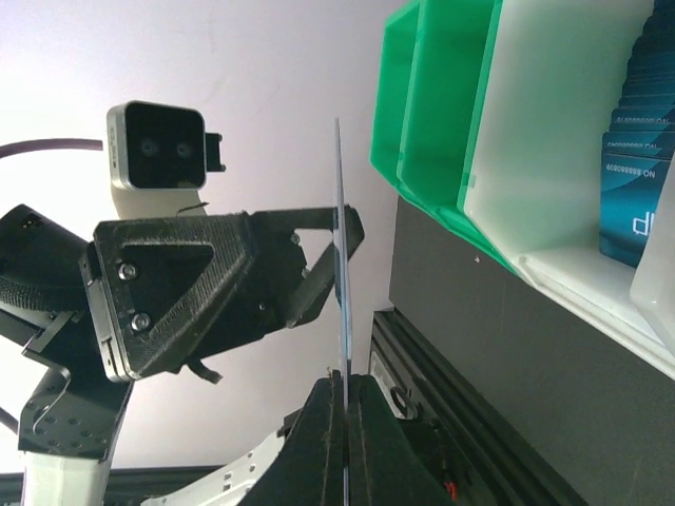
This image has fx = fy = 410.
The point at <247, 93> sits 60.3 centimetres from the camera.
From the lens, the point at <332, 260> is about 18.0 centimetres away.
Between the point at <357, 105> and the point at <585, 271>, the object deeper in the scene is the point at <357, 105>.
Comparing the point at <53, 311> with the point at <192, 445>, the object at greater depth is the point at <192, 445>.
